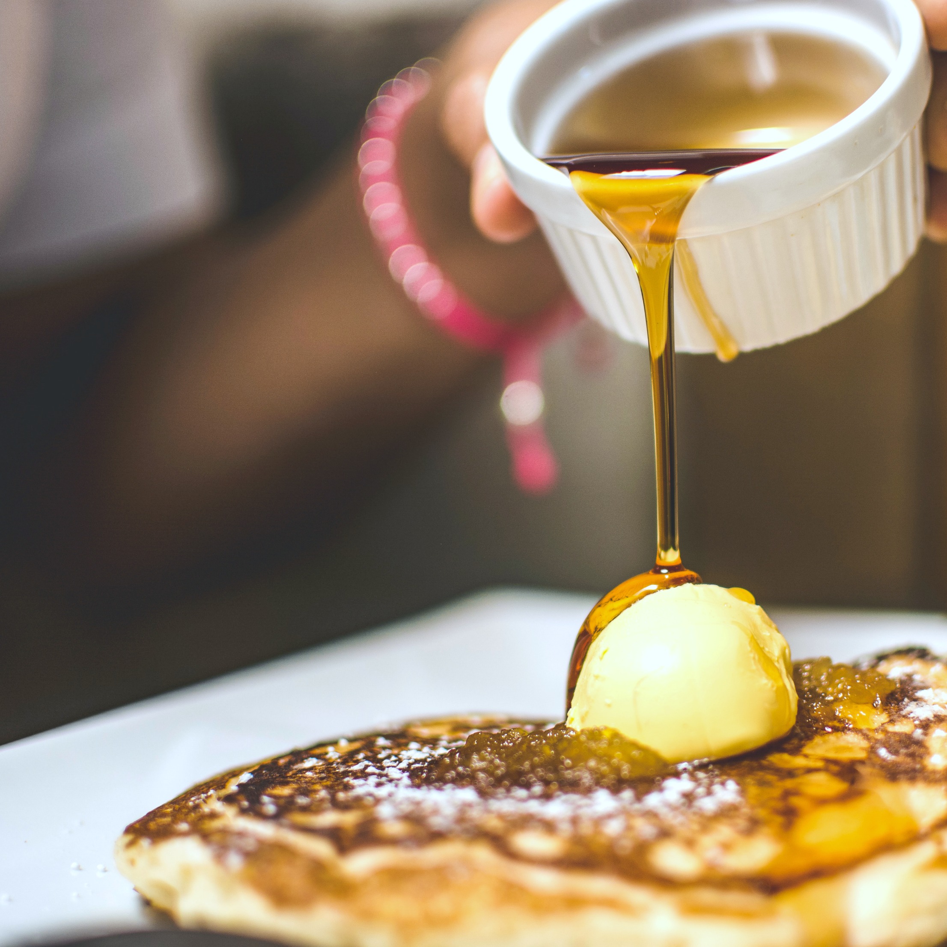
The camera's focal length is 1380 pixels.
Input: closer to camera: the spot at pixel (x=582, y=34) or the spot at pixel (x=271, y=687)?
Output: The spot at pixel (x=582, y=34).
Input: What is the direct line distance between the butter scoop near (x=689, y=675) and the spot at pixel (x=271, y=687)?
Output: 11.8 centimetres.
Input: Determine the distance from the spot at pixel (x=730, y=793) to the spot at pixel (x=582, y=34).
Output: 12.8 centimetres.
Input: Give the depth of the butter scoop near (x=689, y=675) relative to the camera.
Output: 21.6 centimetres.
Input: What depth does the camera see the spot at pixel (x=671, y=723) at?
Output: 21.7 centimetres.
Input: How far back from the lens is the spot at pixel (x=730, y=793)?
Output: 20.8 centimetres.
